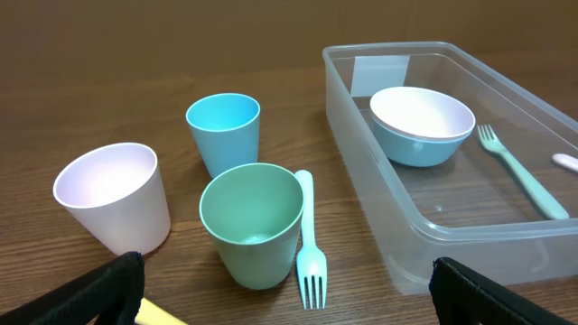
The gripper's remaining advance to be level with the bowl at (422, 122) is 295 mm.
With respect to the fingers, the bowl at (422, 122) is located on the right.
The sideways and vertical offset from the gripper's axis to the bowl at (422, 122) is 171 mm to the right and 47 mm down.
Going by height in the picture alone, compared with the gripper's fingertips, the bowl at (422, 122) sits higher.
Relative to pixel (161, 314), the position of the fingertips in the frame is higher.
